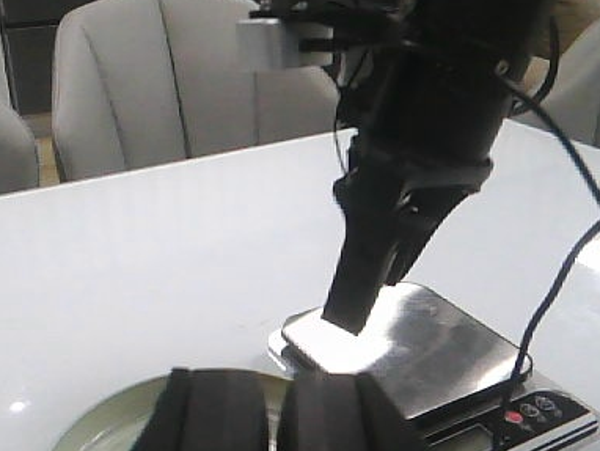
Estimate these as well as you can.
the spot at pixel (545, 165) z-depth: 995mm
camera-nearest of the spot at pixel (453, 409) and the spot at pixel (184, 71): the spot at pixel (453, 409)
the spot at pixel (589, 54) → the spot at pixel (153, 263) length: 779mm
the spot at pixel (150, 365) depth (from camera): 587mm
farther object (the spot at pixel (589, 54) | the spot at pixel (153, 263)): the spot at pixel (589, 54)
